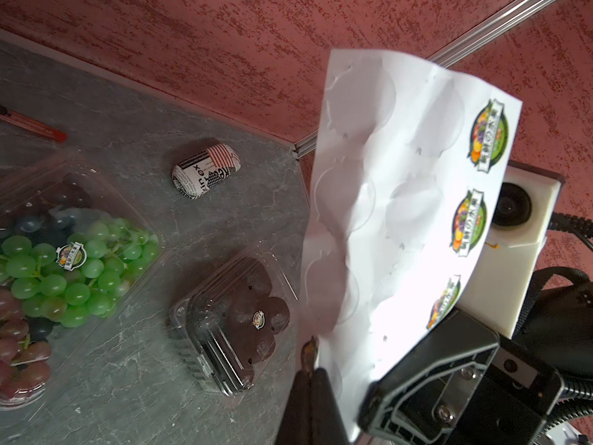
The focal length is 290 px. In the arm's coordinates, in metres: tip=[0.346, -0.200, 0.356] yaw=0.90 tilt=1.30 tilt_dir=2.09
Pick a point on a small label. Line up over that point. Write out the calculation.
Small label: at (71, 256)
Spot straight below the gripper: (6, 428)
Gap right in the image ≈ -0.032 m (as if seen from straight overhead; perspective puts the point's pixel right of the landing spot)
Gap up in the image ≈ 0.118 m
Image right, in the arm's axes = (cos(yaw), sin(yaw)) = (cos(0.90), sin(0.90)) = (0.622, 0.783)
Image up, in the arm's axes = (-sin(yaw), cos(yaw)) = (-0.783, 0.622)
Move = gap right × image right + gap up × image up = -0.032 × (0.622, 0.783) + 0.118 × (-0.783, 0.622) = (-0.112, 0.048) m
New position = tip + move = (0.346, -0.200) + (-0.112, 0.048) = (0.234, -0.152) m
Distance to move = √((-0.112)² + 0.048²) = 0.122 m
Lined up already (within 0.02 m)? 0.122 ≥ 0.02, so no
